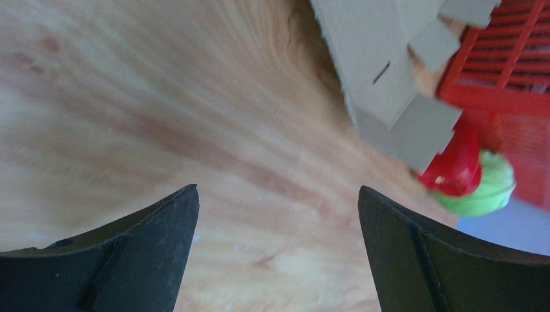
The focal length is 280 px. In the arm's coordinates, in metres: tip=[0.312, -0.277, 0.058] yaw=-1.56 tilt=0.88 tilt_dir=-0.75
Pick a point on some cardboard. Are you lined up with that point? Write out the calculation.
Cardboard: pixel (403, 121)
Where the gripper would land if lowered straight down: (230, 167)
Error right in the picture ≈ 0.197 m
Error up in the picture ≈ 0.014 m
Picture right, in the arm's axes = (cos(yaw), sin(yaw)) = (cos(-1.56), sin(-1.56)) = (0.011, -1.000)
Picture up, in the arm's axes = (-sin(yaw), cos(yaw)) = (1.000, 0.011)
Move = error right × picture right + error up × picture up = 0.197 × (0.011, -1.000) + 0.014 × (1.000, 0.011) = (0.016, -0.197) m
New position = tip + move = (0.312, -0.277) + (0.016, -0.197) = (0.328, -0.474) m
Length of the move = √(0.016² + (-0.197)²) = 0.198 m
Lined up (within 0.02 m)? 0.198 ≥ 0.02, so no
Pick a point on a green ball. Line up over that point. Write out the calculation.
Green ball: pixel (488, 199)
Where the gripper would land if lowered straight down: (230, 167)
Error right in the picture ≈ 0.329 m
Error up in the picture ≈ -0.091 m
Picture right, in the arm's axes = (cos(yaw), sin(yaw)) = (cos(-1.56), sin(-1.56)) = (0.011, -1.000)
Picture up, in the arm's axes = (-sin(yaw), cos(yaw)) = (1.000, 0.011)
Move = error right × picture right + error up × picture up = 0.329 × (0.011, -1.000) + (-0.091) × (1.000, 0.011) = (-0.087, -0.330) m
New position = tip + move = (0.312, -0.277) + (-0.087, -0.330) = (0.225, -0.607) m
Length of the move = √((-0.087)² + (-0.330)²) = 0.341 m
Lined up before the move (within 0.02 m)? 0.341 ≥ 0.02, so no
